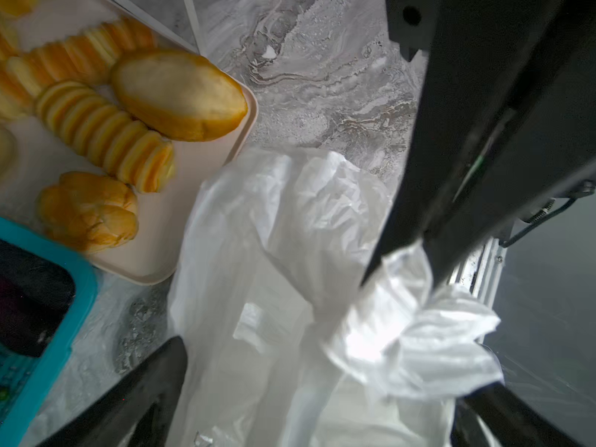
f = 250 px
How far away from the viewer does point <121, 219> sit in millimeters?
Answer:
275 millimeters
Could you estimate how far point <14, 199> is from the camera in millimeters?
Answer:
285 millimeters
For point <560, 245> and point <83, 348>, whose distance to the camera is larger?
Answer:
point <560, 245>
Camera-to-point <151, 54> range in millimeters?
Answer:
272 millimeters
